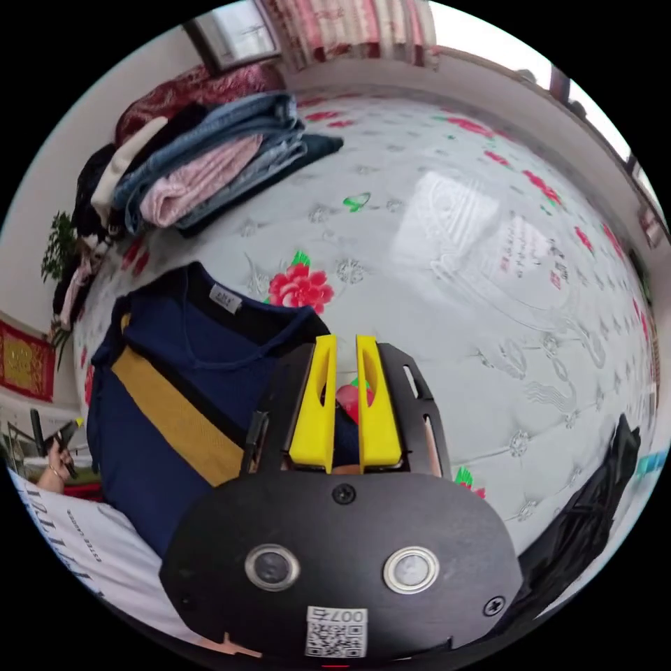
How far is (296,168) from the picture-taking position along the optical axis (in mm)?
291

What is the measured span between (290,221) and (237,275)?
112 mm

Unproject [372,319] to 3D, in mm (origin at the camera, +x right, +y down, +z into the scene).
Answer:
(39, -26, 208)

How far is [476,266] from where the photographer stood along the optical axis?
0.206 metres

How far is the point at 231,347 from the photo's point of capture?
21.8 cm

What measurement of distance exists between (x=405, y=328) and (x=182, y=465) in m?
0.335

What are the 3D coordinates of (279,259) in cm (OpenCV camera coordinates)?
(-7.5, -11.1, 24.1)

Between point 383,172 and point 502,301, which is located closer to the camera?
point 502,301

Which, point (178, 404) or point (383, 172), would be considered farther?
point (383, 172)

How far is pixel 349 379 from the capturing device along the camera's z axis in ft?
0.643

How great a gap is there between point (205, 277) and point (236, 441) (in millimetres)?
239

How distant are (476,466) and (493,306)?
0.188 metres

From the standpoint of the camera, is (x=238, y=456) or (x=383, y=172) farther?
(x=383, y=172)

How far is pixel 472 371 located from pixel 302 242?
26.5 cm

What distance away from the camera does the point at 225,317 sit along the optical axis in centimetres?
23.0

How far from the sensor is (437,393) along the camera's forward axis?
18.1cm

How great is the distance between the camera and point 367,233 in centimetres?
23.4

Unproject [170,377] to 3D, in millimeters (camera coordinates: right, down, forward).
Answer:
(-238, 50, 218)

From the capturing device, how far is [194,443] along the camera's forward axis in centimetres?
19.2

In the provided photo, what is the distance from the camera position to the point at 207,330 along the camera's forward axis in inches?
9.02

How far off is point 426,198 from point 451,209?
4.5 cm
